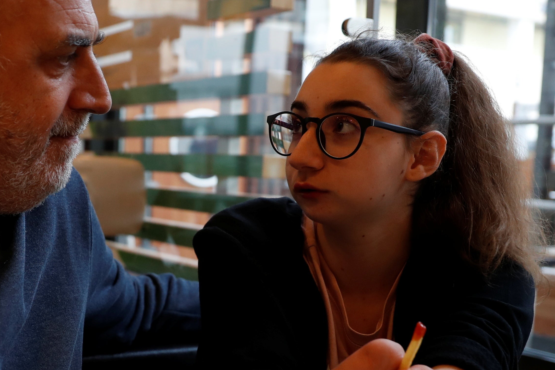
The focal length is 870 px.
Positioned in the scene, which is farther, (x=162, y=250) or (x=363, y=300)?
(x=162, y=250)

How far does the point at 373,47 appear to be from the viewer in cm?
140

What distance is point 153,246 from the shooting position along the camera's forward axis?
273 centimetres

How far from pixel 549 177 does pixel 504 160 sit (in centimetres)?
167

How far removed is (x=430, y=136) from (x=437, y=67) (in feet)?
0.46

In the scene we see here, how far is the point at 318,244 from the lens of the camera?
1.40m

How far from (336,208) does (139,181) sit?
1.43 meters

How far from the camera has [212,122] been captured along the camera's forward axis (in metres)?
2.80

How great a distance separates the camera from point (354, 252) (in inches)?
54.4

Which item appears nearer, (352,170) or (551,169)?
(352,170)

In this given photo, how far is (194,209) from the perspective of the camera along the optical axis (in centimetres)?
273

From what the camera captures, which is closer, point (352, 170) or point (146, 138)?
point (352, 170)

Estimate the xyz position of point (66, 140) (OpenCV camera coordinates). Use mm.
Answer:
(-280, -61, 1137)

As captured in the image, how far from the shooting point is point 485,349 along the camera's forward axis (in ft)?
3.85

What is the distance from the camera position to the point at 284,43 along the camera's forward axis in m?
2.78

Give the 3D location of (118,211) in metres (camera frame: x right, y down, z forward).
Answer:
(-0.46, 0.08, 2.49)

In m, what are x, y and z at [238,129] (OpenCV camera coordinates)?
(-0.13, -0.17, 2.75)

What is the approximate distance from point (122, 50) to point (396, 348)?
2.18 m

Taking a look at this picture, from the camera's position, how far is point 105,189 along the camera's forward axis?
2.43 meters

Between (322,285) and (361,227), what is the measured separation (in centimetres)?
11

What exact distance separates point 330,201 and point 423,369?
1.20 ft

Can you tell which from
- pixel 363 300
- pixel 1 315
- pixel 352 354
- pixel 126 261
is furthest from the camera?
pixel 126 261

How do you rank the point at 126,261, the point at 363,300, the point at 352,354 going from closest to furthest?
the point at 352,354 → the point at 363,300 → the point at 126,261
